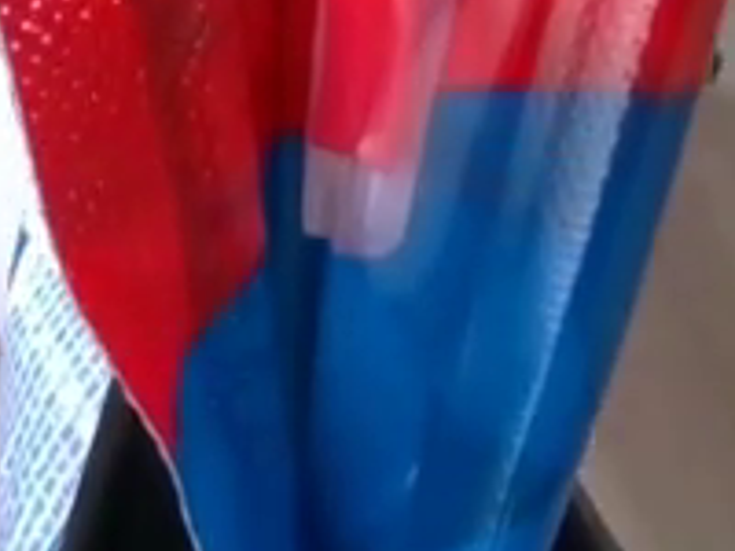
Input: whats closer to the camera pixel (145, 519) or pixel (542, 299)
Output: Pixel (542, 299).
Input: 0.98 inches — is pixel (189, 38) closer than that to the camera? (Y/N)
Output: N.
Input: Between pixel (384, 464) and pixel (733, 461), which is further from where the shot was taken?
Output: Pixel (733, 461).
